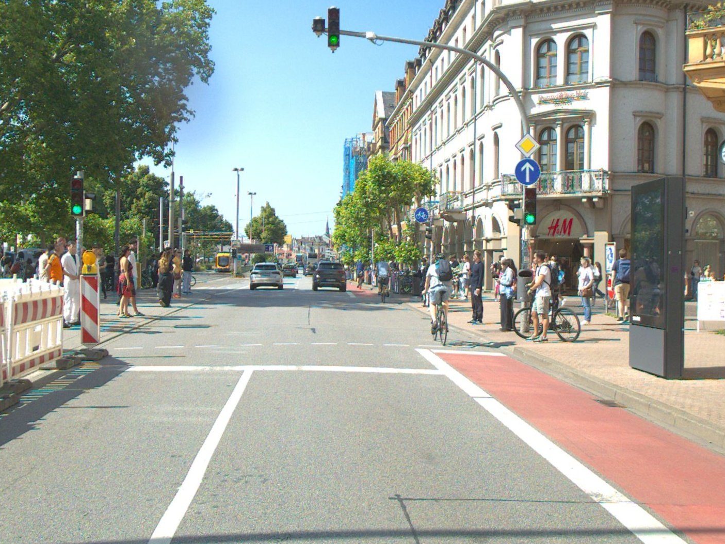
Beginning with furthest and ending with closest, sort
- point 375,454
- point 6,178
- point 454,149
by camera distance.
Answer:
point 454,149, point 6,178, point 375,454

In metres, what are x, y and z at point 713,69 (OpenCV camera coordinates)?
(7.88, -4.34, 18.97)

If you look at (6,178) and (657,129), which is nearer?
(6,178)

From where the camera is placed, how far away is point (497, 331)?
19092 mm

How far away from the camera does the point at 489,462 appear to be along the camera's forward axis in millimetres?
6596

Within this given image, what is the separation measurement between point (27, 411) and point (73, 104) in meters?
24.7

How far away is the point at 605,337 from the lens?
17.3 meters

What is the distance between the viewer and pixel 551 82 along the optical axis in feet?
129

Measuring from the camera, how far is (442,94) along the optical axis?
2210 inches

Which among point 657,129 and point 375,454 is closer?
point 375,454

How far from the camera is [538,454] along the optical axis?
689cm

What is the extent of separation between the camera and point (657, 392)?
992 centimetres

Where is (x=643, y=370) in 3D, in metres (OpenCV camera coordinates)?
(3.90, 1.31, 11.77)

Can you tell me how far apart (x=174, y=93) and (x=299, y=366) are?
23937 millimetres

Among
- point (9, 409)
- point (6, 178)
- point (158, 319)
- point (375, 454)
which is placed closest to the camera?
point (375, 454)

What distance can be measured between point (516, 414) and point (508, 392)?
142cm

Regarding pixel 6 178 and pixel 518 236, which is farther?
pixel 518 236

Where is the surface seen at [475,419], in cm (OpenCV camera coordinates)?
(112, 139, 829)

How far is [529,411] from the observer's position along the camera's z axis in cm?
885

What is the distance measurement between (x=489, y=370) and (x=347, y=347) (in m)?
2.99

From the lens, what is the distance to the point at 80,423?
777 cm

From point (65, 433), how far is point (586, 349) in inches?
386

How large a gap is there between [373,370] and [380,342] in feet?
12.6
